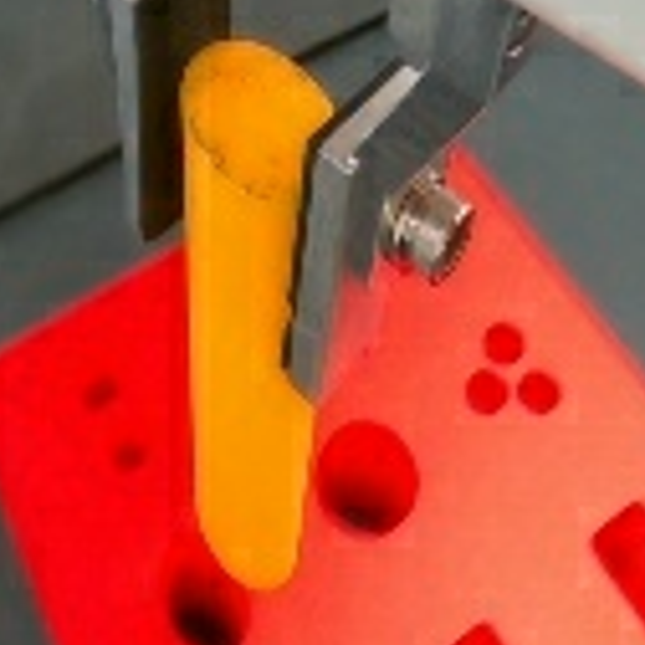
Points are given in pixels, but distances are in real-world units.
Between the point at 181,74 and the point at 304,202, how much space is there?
3.5 cm

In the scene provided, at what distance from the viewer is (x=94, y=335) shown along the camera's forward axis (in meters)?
0.311

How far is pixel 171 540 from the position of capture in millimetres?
273

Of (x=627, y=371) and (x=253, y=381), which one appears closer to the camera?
(x=253, y=381)

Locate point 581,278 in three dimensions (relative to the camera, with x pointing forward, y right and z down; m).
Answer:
(0.416, 0.123, -0.014)

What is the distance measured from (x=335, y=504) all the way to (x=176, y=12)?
215 mm

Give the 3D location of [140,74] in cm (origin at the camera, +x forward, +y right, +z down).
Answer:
(13.4, -3.0, -3.1)

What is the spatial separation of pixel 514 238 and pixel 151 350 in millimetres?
157

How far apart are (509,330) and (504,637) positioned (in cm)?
10.0

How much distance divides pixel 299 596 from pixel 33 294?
190 millimetres

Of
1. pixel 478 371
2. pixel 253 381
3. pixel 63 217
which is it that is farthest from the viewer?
pixel 63 217

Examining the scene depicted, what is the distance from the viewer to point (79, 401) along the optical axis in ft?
0.969

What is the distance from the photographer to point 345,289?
0.122 meters

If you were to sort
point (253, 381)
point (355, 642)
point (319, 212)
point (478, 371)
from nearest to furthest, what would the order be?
point (319, 212) → point (253, 381) → point (355, 642) → point (478, 371)

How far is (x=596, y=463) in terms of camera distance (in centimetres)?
30.9

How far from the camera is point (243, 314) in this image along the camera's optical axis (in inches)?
5.56

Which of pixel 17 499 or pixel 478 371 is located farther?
pixel 478 371

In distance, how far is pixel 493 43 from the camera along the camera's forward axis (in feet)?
0.364

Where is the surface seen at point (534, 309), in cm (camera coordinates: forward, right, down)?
(34.0, 8.4, -0.3)

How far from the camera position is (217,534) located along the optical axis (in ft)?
0.621

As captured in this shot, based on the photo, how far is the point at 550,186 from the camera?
0.443 metres

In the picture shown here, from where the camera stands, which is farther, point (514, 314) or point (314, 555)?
point (514, 314)
